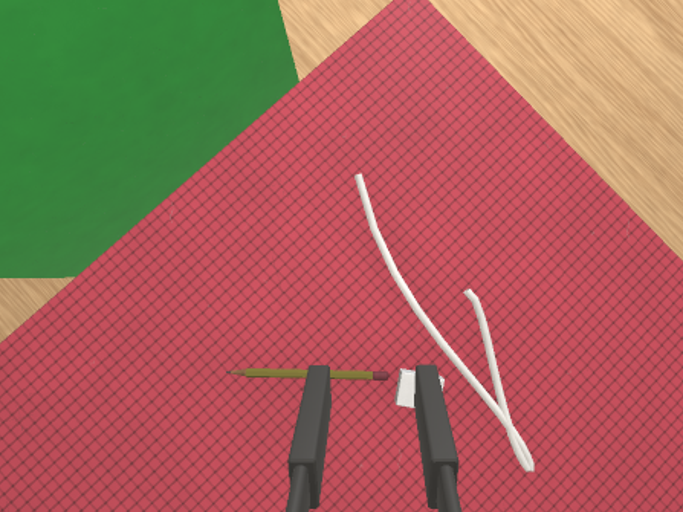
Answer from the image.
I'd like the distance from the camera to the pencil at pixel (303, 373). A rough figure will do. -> 13 in
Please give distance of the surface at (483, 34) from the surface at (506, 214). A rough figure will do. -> 45 in
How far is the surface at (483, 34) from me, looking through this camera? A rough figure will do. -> 49 in
